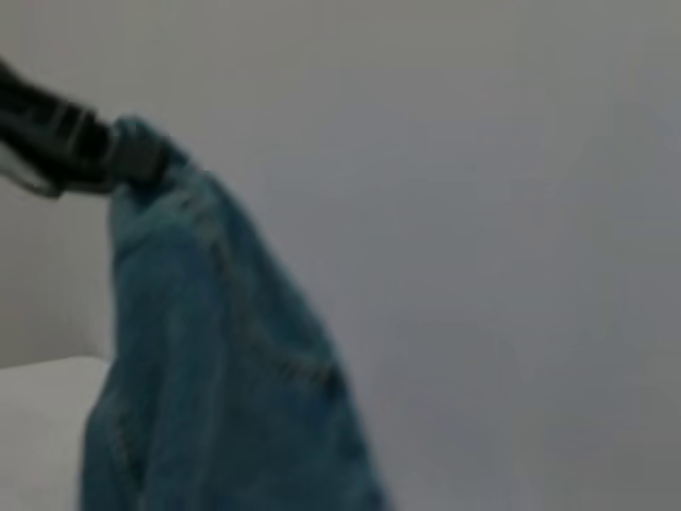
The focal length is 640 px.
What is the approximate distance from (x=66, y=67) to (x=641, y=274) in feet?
1.74

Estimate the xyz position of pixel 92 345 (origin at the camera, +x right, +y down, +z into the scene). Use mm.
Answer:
(-283, 98, 718)

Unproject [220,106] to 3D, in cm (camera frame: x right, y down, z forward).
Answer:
(-9.4, -11.2, 48.1)

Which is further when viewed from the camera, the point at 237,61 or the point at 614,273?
the point at 237,61

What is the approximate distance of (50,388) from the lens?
25.65 inches

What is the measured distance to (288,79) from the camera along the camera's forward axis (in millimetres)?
433

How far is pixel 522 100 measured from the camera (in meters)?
0.34

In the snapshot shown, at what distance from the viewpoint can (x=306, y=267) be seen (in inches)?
18.11

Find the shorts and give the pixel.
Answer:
(213,361)

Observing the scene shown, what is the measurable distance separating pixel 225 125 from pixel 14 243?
428 millimetres

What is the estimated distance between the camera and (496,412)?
1.266 ft

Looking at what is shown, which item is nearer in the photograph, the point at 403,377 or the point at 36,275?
the point at 403,377

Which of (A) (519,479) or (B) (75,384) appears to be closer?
(A) (519,479)

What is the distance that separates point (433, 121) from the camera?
1.223 feet

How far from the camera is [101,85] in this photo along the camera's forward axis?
1.888ft

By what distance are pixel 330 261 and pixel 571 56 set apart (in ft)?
0.67

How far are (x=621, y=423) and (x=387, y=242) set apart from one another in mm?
168

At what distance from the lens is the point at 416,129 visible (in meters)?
0.38
